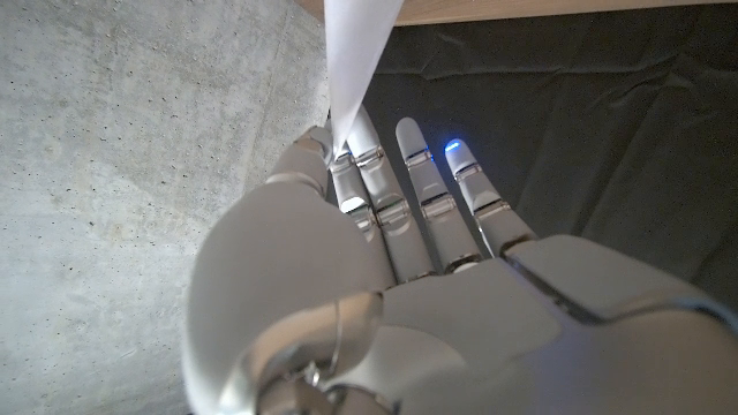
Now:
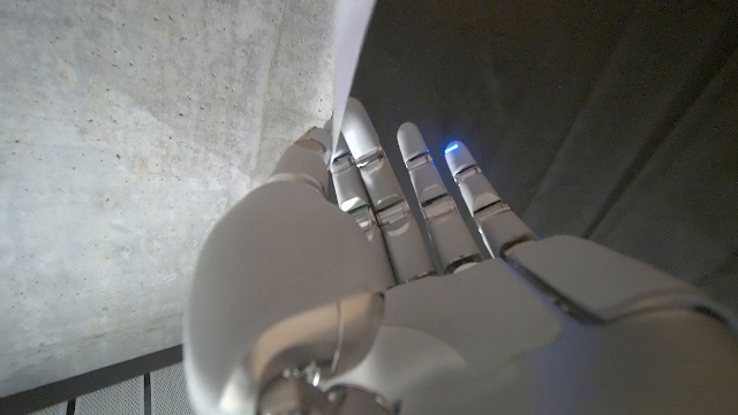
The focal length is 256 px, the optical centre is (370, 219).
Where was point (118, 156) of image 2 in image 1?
[91, 223]
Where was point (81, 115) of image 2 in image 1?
[59, 185]
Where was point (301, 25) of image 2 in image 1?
[285, 105]
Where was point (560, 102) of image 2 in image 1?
[508, 175]
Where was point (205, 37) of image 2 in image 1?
[195, 115]
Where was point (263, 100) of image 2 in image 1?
[246, 168]
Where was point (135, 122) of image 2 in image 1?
[115, 190]
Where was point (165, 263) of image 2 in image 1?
[126, 336]
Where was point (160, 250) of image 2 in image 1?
[122, 322]
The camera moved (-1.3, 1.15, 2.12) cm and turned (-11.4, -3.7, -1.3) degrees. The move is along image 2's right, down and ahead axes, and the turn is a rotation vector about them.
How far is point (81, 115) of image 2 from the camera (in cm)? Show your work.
Same point in image 1: (59, 185)
Lens distortion: small, but non-square pixels can throw off triangulation
Depth by eye ≈ 60.8 cm
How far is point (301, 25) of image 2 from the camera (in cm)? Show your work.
Same point in image 1: (285, 105)
Lens distortion: small, but non-square pixels can throw off triangulation
Depth by eye ≈ 73.1 cm
